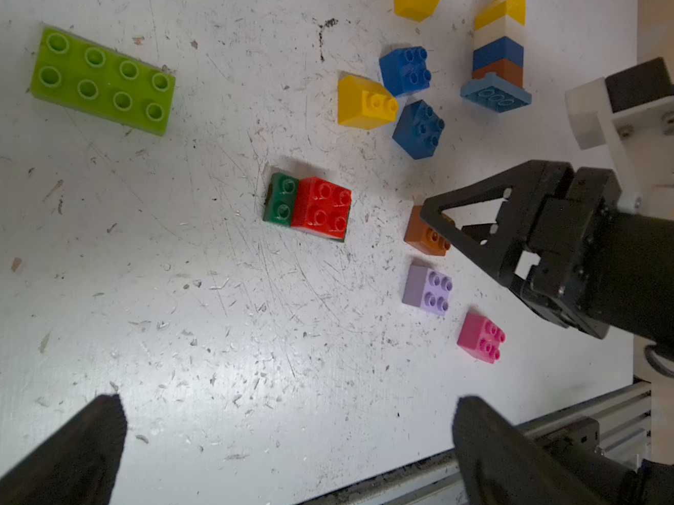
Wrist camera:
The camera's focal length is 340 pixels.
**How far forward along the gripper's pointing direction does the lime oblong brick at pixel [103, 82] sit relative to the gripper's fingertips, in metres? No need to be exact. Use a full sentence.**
Projected onto the approach axis, the distance from the fingertips to the lime oblong brick at pixel [103, 82] comes to 0.12m.

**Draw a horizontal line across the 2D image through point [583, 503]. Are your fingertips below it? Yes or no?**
No.

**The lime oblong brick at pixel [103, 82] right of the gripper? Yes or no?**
no

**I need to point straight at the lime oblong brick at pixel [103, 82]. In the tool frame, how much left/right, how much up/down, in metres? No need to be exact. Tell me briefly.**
It's 0.10m left and 0.07m up.

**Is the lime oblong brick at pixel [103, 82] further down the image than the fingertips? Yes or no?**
No.

